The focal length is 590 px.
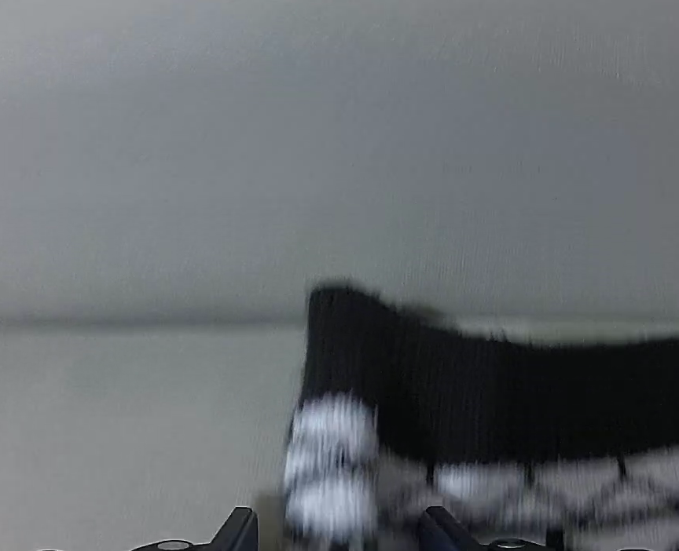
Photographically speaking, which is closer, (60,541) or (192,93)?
(60,541)

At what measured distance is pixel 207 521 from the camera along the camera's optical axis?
0.17 m

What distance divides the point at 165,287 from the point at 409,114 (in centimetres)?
11.7

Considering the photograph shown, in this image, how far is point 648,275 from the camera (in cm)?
21.1

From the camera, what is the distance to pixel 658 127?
7.56 inches

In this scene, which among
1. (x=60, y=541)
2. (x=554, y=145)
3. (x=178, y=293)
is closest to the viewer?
(x=60, y=541)

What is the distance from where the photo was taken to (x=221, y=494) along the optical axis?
0.589 ft

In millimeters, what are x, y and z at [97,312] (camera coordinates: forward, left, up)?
(239, 105, -13)

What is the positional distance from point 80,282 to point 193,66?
10.3 cm

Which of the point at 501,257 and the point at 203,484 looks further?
the point at 501,257

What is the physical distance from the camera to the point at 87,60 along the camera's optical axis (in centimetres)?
20.4

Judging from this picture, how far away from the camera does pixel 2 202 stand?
225 millimetres

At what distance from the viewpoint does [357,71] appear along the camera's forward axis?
0.20 metres

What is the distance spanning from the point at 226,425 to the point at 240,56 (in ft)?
0.44

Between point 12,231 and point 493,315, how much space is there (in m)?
0.21

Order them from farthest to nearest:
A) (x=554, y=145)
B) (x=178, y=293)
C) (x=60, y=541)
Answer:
(x=178, y=293) → (x=554, y=145) → (x=60, y=541)

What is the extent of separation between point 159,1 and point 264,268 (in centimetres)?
11.3

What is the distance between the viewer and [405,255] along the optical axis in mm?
219

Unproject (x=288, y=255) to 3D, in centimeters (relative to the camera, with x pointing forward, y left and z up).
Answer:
(22.3, 1.9, 0.8)

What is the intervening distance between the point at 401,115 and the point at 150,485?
0.16 metres

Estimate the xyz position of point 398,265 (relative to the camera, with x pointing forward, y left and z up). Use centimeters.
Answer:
(22.1, -2.2, 0.4)

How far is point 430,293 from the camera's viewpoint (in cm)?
22.3

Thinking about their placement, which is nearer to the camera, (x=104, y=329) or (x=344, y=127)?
(x=344, y=127)
